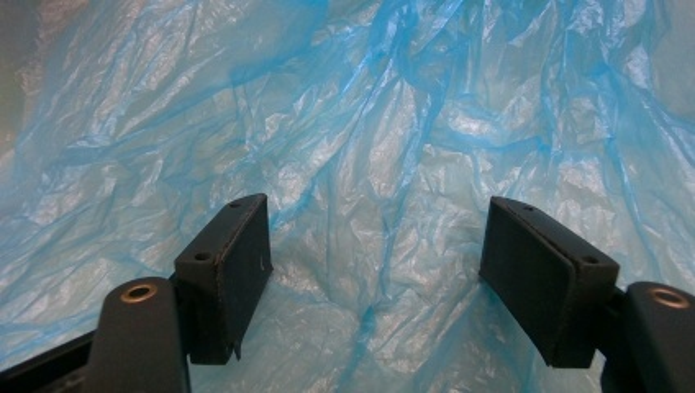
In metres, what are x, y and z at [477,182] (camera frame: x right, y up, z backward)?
(0.044, 0.005, -0.121)

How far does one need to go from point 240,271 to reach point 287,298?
2.5 centimetres

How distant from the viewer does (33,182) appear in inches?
4.74

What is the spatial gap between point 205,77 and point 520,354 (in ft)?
0.48

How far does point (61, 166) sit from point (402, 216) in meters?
0.12

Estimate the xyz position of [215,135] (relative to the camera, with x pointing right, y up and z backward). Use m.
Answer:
(-0.049, 0.023, -0.132)

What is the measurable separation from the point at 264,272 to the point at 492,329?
62 millimetres

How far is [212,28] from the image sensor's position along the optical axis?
0.516ft

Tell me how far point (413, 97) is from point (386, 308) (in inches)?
3.23

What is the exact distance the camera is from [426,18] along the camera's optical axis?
15.3 centimetres

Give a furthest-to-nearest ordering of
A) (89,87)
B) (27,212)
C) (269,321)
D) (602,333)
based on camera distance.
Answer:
(89,87)
(27,212)
(269,321)
(602,333)

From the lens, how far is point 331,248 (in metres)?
0.11

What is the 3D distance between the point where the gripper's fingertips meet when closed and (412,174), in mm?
22

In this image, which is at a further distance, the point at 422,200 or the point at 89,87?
the point at 89,87

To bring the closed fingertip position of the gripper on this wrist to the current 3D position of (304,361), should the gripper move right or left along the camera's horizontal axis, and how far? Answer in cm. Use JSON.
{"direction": "left", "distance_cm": 2.0}

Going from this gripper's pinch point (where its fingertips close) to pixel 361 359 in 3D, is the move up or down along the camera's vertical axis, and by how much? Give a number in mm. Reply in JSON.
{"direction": "down", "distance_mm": 36}

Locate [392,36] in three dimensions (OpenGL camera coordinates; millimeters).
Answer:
(20, 69, -154)

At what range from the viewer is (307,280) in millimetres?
103

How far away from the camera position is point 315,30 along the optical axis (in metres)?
0.16

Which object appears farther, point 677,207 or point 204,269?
point 677,207

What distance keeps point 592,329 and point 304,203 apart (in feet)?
0.27

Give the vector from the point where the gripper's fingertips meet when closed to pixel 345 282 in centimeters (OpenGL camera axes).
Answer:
(-0.9, -1.9, 0.9)

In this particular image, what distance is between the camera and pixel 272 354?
93mm

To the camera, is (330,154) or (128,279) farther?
(330,154)

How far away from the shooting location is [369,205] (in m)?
0.12

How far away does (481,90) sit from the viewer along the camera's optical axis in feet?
0.46

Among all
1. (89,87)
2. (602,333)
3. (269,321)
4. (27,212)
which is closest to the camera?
(602,333)
